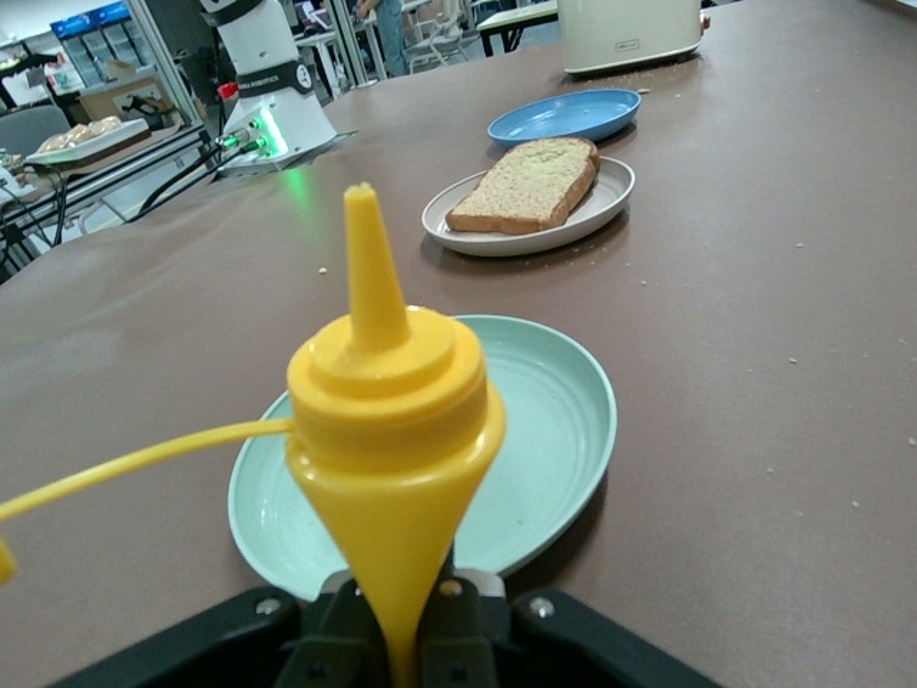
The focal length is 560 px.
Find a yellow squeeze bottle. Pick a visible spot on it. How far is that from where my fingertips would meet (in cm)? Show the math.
Where the fingertips would meet: pixel (425, 548), depth ≈ 16.4 cm
Yellow squeeze bottle: pixel (399, 422), depth ≈ 8.8 cm
Forward = object depth - fingertip depth = 8.8 - 16.4 = -7.6 cm
Right of the fingertips ≈ 0.1 cm
Down from the fingertips ≈ -4.8 cm
Straight-line distance = √(forward² + right² + down²) = √((-7.6)² + 0.1² + (-4.8)²) = 9.0 cm
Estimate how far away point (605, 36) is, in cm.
93.5
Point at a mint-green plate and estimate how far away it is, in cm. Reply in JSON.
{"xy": [549, 466], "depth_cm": 26.4}
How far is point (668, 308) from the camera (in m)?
0.361
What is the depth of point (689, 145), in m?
0.594
